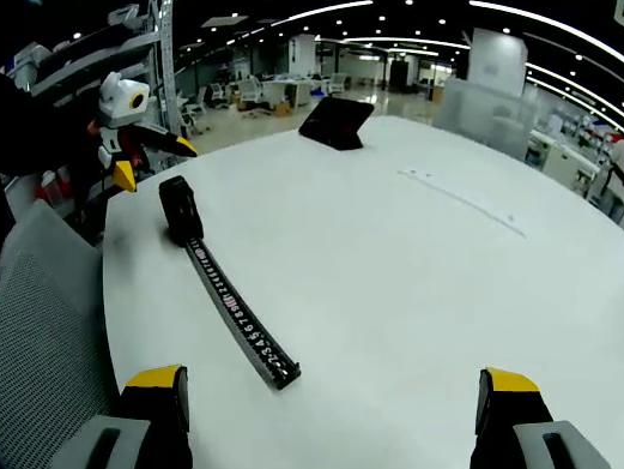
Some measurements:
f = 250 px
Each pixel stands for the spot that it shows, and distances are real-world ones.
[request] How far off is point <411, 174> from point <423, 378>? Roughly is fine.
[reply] ~43 centimetres
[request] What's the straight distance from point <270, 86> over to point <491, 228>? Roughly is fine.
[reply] ~469 centimetres
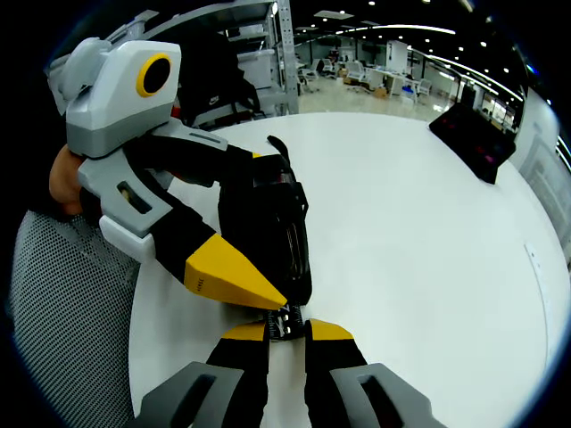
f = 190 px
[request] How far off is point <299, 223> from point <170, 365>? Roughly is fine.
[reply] ~15 centimetres
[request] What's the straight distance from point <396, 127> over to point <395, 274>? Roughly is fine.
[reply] ~34 centimetres
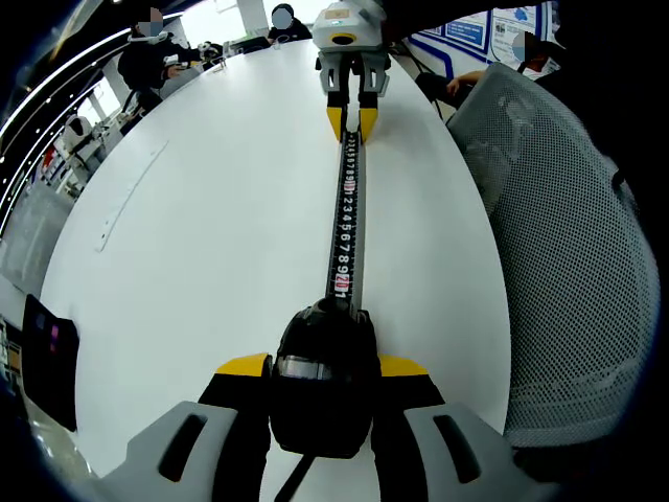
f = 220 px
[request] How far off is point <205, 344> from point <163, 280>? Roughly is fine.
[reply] ~10 centimetres
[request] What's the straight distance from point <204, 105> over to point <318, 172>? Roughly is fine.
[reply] ~56 centimetres
